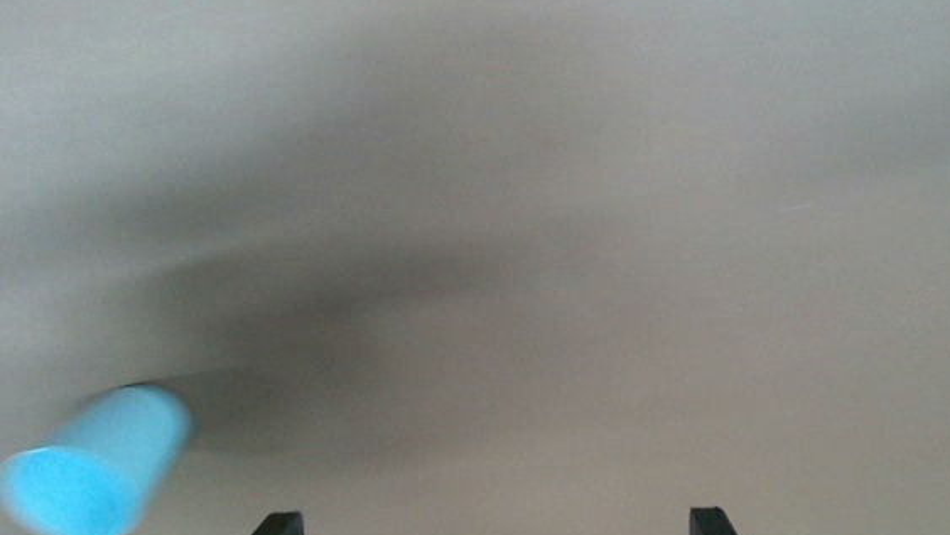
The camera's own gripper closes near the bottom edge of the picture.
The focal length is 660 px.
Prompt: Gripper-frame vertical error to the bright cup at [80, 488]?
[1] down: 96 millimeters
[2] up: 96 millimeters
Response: 1

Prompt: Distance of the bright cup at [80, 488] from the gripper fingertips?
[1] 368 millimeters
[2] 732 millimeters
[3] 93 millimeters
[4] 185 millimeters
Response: 1

